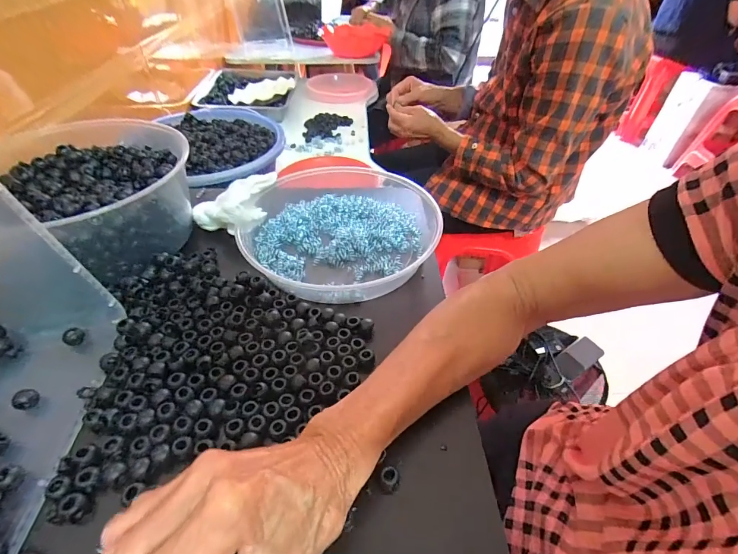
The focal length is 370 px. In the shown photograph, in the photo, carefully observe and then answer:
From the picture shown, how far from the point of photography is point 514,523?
33.3 centimetres

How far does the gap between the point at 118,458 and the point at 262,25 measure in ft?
5.989

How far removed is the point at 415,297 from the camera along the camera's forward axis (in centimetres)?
40.2

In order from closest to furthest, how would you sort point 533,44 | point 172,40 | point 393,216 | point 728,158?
point 728,158, point 393,216, point 533,44, point 172,40

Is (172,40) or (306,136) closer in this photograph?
(306,136)

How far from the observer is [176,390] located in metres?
0.294

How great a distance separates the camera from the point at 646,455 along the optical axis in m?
0.219

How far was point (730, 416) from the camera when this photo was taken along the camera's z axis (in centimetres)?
17.5

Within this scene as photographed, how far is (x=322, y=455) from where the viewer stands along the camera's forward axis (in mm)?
210

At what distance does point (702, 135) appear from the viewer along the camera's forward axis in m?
2.049

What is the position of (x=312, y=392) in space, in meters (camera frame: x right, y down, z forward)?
(-0.045, 0.093, 0.296)

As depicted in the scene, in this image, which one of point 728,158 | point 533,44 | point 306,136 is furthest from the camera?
point 306,136

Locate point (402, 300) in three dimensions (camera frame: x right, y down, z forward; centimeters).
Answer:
(3.6, 2.5, 39.6)

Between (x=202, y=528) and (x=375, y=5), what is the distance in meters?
1.811

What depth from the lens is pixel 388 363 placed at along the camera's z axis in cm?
28.0

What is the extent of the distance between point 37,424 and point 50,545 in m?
0.104

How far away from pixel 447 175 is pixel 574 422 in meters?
0.648

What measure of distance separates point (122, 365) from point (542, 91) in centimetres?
73.3

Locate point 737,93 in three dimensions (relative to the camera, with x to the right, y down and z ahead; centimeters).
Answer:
(188.0, -93.5, 188.2)

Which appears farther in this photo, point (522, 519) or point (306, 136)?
point (306, 136)

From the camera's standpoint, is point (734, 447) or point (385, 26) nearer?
point (734, 447)

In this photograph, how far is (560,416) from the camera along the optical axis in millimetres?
409

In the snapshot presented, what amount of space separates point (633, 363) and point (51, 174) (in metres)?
1.026
